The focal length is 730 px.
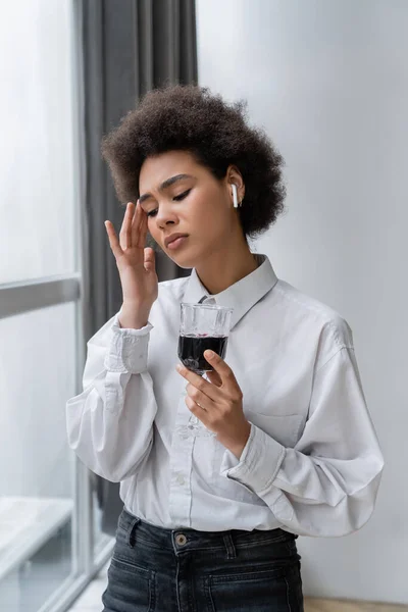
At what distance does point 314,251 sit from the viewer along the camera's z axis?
2676mm

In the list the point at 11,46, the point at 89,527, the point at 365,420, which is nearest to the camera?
the point at 365,420

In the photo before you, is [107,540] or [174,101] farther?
[107,540]

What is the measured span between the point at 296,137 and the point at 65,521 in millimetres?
1568

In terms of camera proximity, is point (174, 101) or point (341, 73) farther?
point (341, 73)

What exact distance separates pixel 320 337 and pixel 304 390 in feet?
0.36

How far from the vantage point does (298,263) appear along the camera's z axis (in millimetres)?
2689

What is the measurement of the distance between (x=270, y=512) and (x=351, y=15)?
6.19 feet

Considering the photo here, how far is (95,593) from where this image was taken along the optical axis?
242 centimetres

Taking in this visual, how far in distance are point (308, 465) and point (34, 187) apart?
4.05 feet

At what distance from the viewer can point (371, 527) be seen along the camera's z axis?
2660mm

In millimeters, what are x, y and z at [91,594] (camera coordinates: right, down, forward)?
(-374, 957, 2412)

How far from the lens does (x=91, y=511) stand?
2490mm

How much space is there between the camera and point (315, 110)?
2631 millimetres

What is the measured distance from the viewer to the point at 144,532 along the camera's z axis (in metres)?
1.47

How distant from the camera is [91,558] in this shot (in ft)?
8.20

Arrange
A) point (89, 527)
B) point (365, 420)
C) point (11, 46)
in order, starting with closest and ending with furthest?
point (365, 420), point (11, 46), point (89, 527)

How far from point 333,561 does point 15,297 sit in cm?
158

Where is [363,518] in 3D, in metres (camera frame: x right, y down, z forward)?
(0.30, 0.40, 1.38)

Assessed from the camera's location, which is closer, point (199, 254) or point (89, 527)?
point (199, 254)

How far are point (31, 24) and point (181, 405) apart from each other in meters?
1.29

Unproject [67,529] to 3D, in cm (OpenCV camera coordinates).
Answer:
(-45, 74, 240)

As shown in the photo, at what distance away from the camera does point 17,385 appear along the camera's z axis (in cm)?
208
